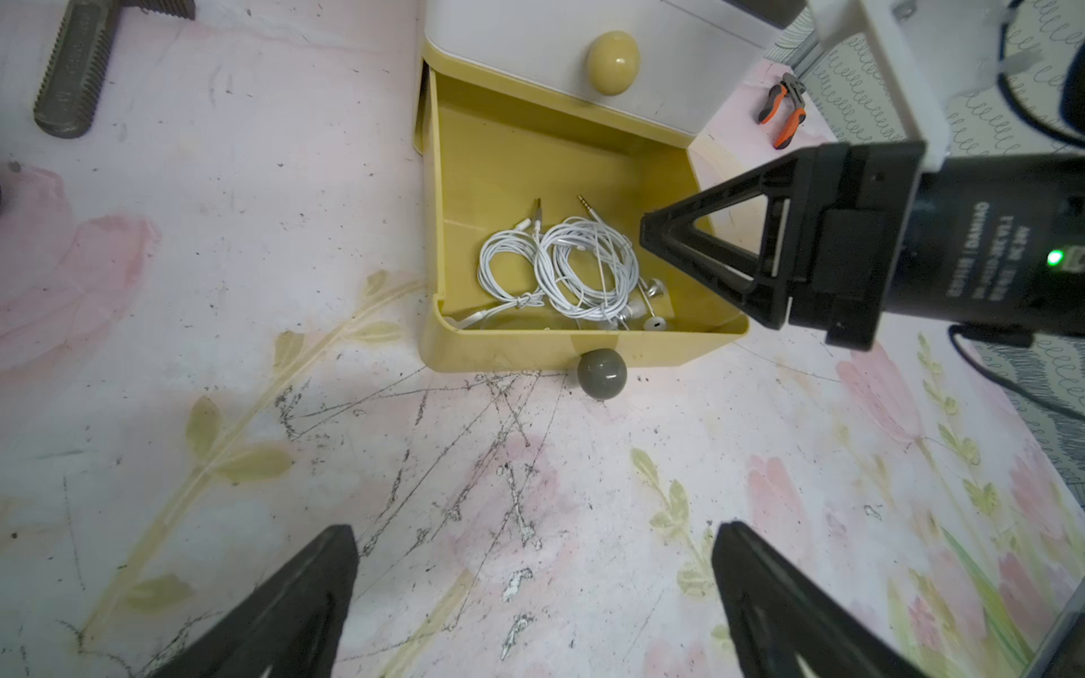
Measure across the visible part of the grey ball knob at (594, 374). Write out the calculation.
True size ≈ 2.8 cm
Endpoints: (577, 374), (626, 374)
Size in the image = 626 − 577 = 49 px
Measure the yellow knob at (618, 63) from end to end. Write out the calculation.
True size ≈ 2.8 cm
Endpoints: (587, 63), (639, 63)
Size in the image = 639 − 587 = 52 px
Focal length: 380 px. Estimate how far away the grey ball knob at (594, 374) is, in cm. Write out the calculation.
Depth = focal length × true size / size in the image = 380 × 2.8 / 49 = 21.7 cm
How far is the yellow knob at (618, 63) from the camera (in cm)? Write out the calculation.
Depth = focal length × true size / size in the image = 380 × 2.8 / 52 = 20.5 cm
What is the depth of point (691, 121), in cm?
26.5
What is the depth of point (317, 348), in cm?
20.0
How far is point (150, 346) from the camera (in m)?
0.174
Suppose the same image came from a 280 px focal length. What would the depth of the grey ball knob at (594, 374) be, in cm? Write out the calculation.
Depth = focal length × true size / size in the image = 280 × 2.8 / 49 = 16.0 cm
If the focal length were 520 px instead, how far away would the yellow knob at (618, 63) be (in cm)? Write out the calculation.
Depth = focal length × true size / size in the image = 520 × 2.8 / 52 = 28.0 cm
